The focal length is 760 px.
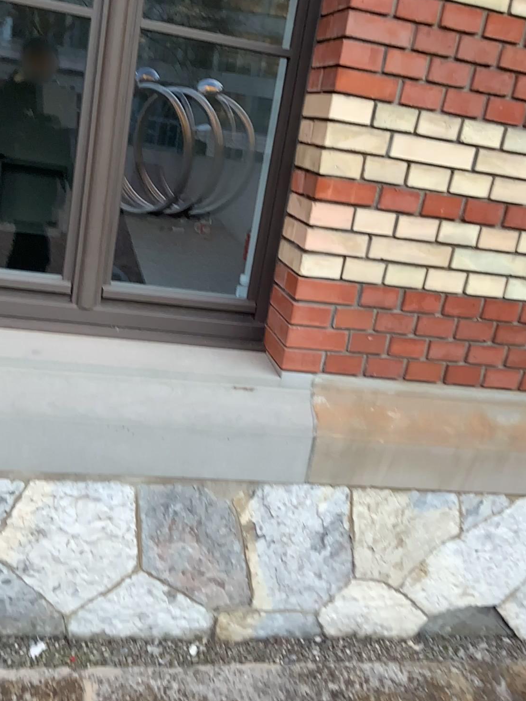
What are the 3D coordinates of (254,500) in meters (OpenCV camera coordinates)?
(-0.03, 0.43, 2.21)

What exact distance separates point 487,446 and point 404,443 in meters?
0.27

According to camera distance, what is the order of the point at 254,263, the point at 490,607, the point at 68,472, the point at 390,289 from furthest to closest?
the point at 490,607
the point at 254,263
the point at 390,289
the point at 68,472

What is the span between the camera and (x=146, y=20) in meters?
2.12

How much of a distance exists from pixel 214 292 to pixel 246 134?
2.02ft

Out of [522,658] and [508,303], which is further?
[522,658]

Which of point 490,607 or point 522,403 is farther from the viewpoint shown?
point 490,607

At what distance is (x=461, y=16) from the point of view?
199 cm

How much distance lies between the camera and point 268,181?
227 cm

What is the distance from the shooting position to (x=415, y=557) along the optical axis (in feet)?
7.93

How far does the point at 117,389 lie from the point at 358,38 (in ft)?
3.71

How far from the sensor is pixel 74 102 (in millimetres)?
2093

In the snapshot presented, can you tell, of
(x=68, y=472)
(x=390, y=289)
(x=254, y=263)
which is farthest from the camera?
(x=254, y=263)

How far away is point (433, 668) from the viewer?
2.36 metres

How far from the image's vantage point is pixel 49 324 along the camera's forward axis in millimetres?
2204

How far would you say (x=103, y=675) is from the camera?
6.87 feet

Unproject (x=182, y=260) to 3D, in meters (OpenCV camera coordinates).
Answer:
(-0.26, -0.29, 2.45)

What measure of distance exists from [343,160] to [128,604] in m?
1.40

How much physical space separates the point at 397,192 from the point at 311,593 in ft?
4.05

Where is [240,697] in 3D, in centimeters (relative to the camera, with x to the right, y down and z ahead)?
(-6, 93, 211)

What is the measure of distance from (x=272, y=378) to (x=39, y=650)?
984mm

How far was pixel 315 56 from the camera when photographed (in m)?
2.11

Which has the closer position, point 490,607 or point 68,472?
point 68,472
